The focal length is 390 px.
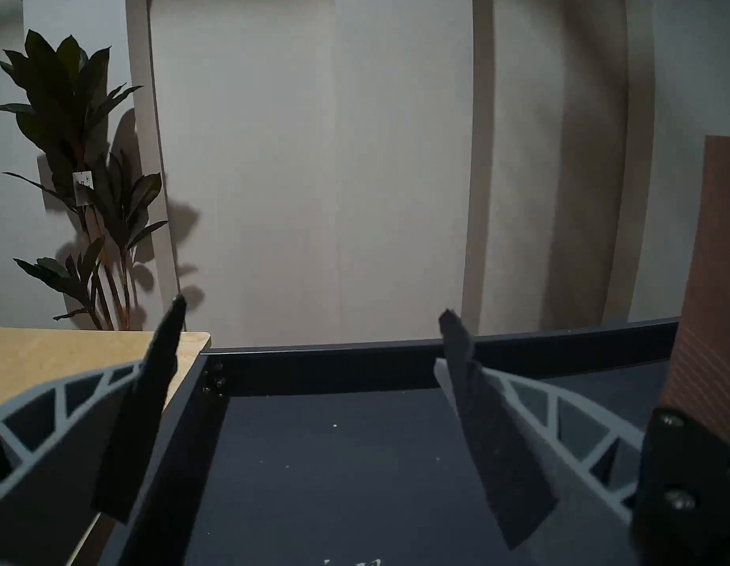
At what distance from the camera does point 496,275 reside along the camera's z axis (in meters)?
1.84

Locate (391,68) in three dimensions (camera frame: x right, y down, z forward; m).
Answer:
(0.110, -0.767, 1.327)

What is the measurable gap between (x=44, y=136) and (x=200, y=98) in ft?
2.08

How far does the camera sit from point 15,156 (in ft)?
4.73

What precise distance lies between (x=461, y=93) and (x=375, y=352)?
4.206ft

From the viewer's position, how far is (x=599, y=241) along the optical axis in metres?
1.81

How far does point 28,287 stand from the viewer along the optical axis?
65.34 inches

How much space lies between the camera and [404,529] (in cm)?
27.2

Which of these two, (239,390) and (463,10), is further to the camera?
(463,10)

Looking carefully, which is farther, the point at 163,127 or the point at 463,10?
the point at 163,127

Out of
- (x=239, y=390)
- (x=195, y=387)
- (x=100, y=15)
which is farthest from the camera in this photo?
(x=100, y=15)

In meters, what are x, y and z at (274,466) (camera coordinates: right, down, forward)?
(-0.074, 0.158, 0.321)

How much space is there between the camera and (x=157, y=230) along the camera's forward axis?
1516 mm

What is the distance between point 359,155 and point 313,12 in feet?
2.06

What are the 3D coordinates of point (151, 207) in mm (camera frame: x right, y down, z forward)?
(-907, -315, 1506)

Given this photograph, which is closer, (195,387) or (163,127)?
(195,387)

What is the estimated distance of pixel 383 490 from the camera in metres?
0.30

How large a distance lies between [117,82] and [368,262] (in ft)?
4.02

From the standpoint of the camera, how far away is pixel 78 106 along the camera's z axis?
109.8 centimetres

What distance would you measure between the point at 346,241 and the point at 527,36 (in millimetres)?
1137

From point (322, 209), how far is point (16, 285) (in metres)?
1.67

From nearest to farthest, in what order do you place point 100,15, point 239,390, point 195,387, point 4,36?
point 195,387 < point 239,390 < point 100,15 < point 4,36

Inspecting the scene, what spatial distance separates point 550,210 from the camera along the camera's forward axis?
1.75 m
